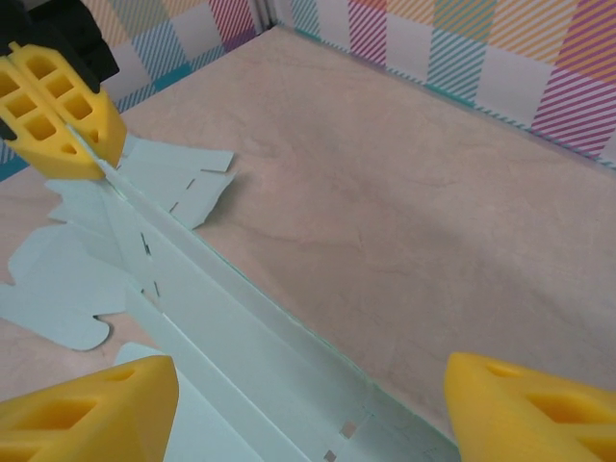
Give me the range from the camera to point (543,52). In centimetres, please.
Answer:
43.5 cm
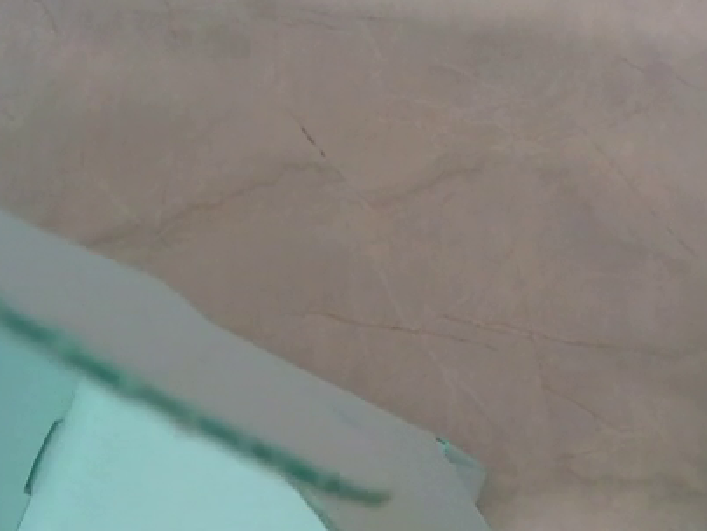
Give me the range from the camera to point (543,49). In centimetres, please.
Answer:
25.7 cm
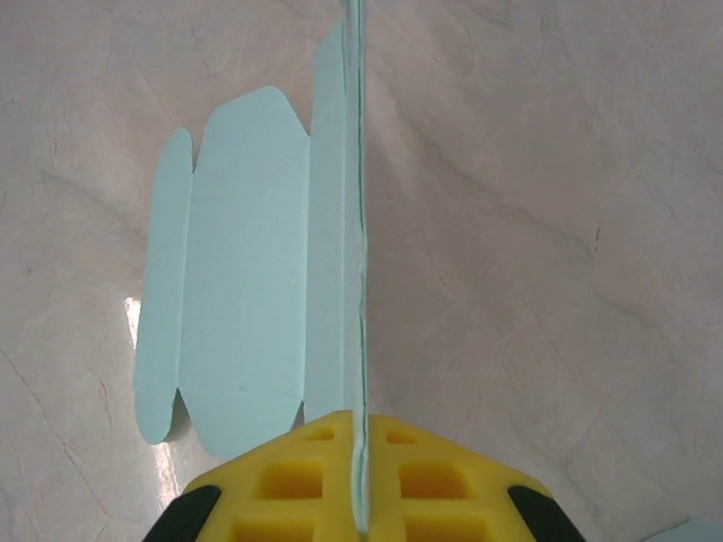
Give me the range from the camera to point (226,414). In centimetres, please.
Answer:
25.8 cm
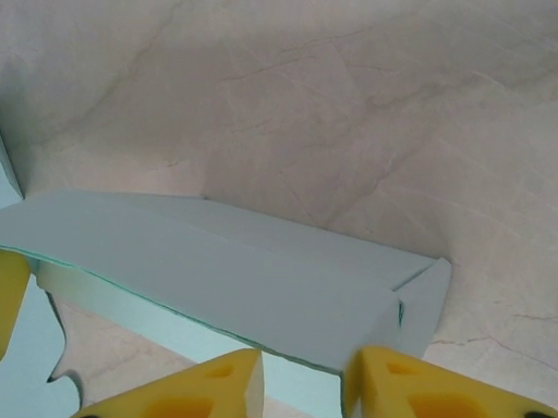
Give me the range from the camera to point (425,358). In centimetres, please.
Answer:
21.0 cm
